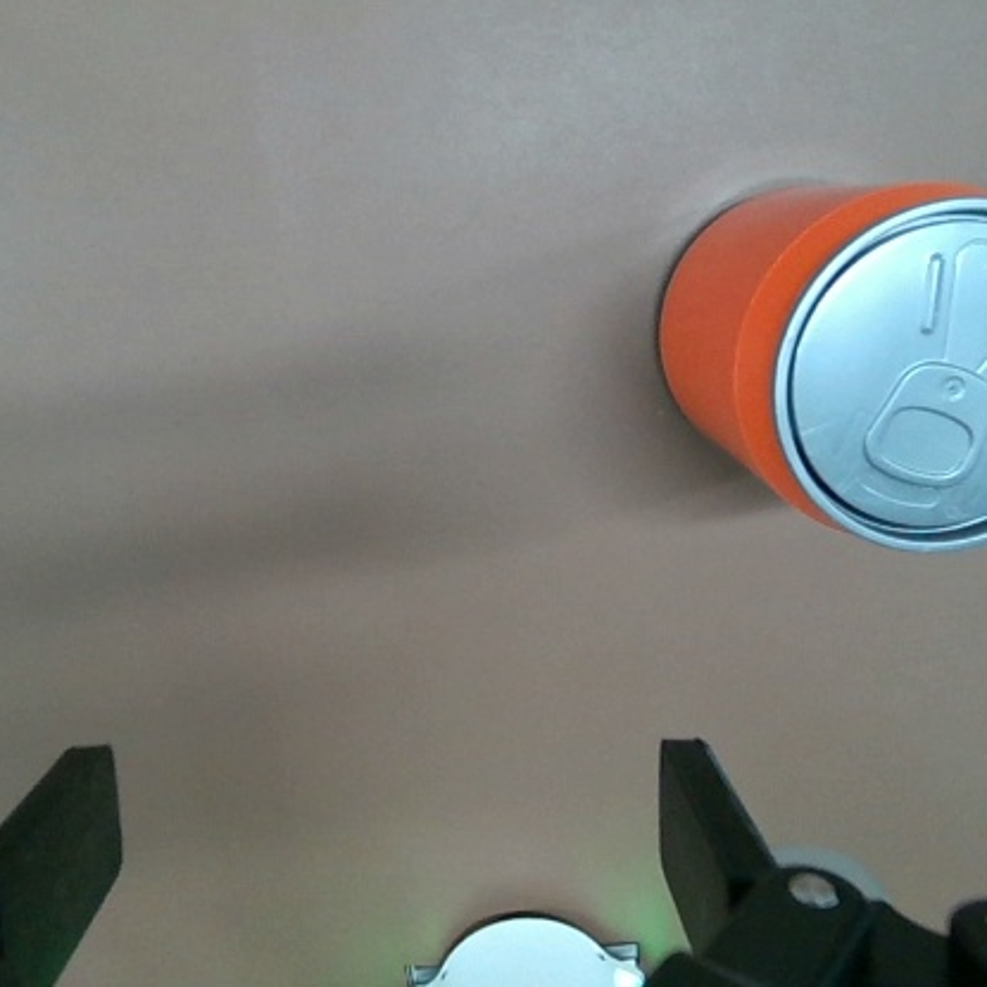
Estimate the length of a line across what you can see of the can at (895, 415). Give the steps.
Physical size ≈ 17.0 cm
Opposite edges: (895, 186), (895, 545)
Size in pixels = 545 - 186 = 359 px
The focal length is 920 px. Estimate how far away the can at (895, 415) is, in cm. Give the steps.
Depth = focal length · physical size / size in pixels = 920 · 17.0 / 359 = 43.6 cm
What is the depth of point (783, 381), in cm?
42.3
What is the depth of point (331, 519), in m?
0.65
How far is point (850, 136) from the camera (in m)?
0.59
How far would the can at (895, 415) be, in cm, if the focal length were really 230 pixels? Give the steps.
Depth = focal length · physical size / size in pixels = 230 · 17.0 / 359 = 10.9 cm
